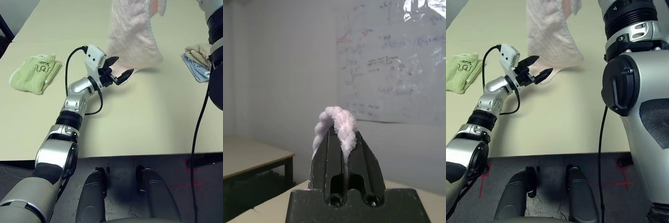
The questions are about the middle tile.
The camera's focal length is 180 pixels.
What distance separates point 387,171 from the camera? No need to be exact. Answer in a sentence.

In this image, the depth of point 387,171 is roughly 1.3 m.

what is distance between point 431,34 and point 227,191
No need to be exact. Answer in a sentence.

Measured in 3D, the distance from point 431,34 to point 227,191 is 2.0 m.

Determine whether point 247,84 or point 326,93 is closer to the camera. Answer in a sentence.

Of point 247,84 and point 326,93, nearest the camera position is point 326,93.

what is distance of point 431,34 to the camera
No need to be exact. Tell me briefly.

The distance between the lens and point 431,34 is 1.1 m.

Looking at this photo, is point 316,55 or point 430,194 farther from where the picture was taken? Answer in a sentence.

Comparing how far point 316,55 and point 430,194 are from the camera, the farther is point 316,55.

Estimate the distance between the camera and point 227,191. No need to be exact. Answer in a sentence.

The distance from the camera to point 227,191 comes out to 1.5 m.

